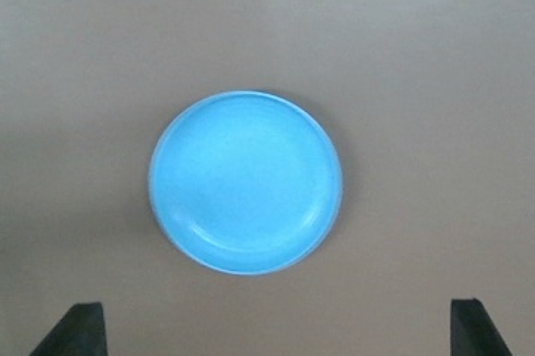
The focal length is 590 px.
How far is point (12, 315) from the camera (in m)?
0.648
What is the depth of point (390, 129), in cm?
63.0
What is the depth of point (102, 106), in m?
0.621
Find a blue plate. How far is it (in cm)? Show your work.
Pixel: (244, 171)
Endpoints: (150, 182), (341, 182)
Size in pixels = 341 − 150 = 191 px
Real size ≈ 19.9 cm
Distance = focal length × real size / size in pixels = 590 × 19.9 / 191 = 61.5 cm
